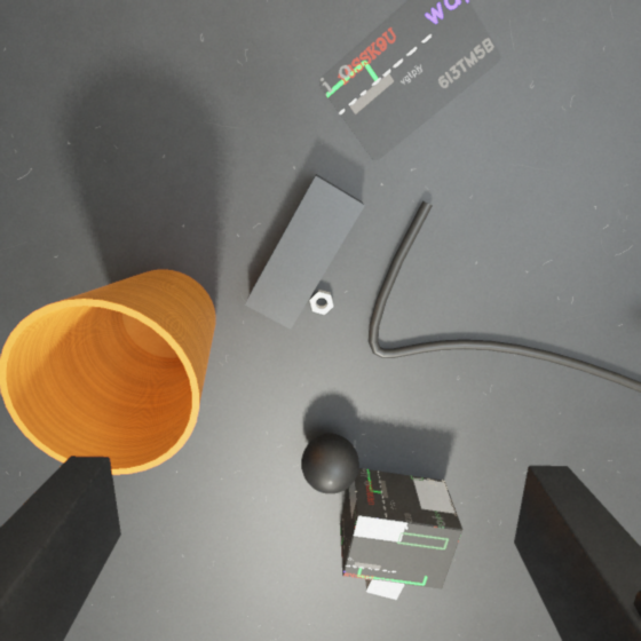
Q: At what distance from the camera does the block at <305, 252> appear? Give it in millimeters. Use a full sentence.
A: The camera is separated from the block at <305, 252> by 278 millimeters.
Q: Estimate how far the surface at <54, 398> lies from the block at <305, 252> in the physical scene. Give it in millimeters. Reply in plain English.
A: Straight-line distance, the block at <305, 252> to the surface at <54, 398>: 152 millimeters.
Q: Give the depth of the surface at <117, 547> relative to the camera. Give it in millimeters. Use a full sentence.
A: The depth of the surface at <117, 547> is 379 millimeters.
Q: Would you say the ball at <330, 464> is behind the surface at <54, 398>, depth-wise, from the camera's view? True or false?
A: true
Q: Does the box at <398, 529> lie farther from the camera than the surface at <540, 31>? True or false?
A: true
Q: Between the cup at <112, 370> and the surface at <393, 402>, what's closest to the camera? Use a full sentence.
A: Of the cup at <112, 370> and the surface at <393, 402>, the lower depth value goes to the cup at <112, 370>.
